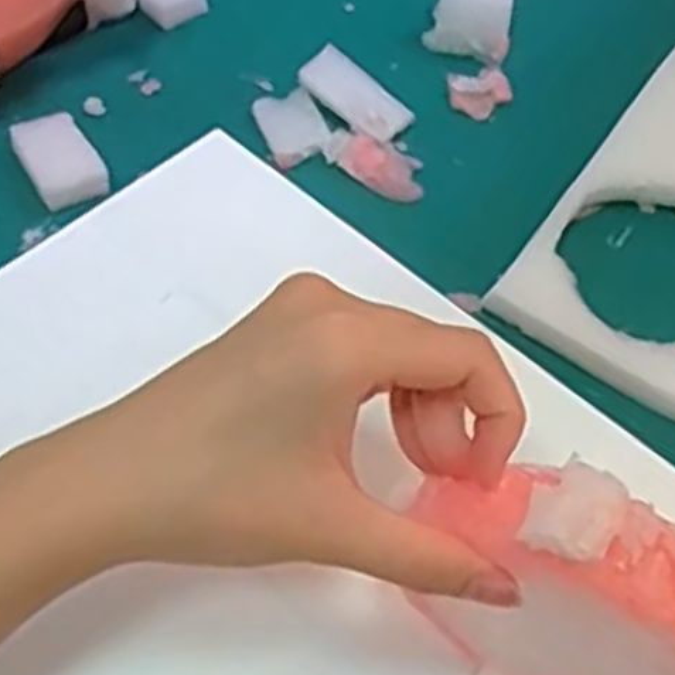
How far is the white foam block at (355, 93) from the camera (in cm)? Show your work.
Edges: (310, 59), (398, 134)
Physical span ~ 5.2 cm
Span in pixels = sqrt((398 - 310)**2 + (134 - 59)**2) = 116 px
Focal length ~ 1130 px
Depth = focal length * physical span / span in pixels = 1130 * 5.2 / 116 = 50.7 cm
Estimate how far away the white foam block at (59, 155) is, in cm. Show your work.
Edges: (38, 118), (85, 202)
Physical span ~ 4.0 cm
Span in pixels = sqrt((85 - 38)**2 + (202 - 118)**2) = 96 px
Depth = focal length * physical span / span in pixels = 1130 * 4.0 / 96 = 47.1 cm
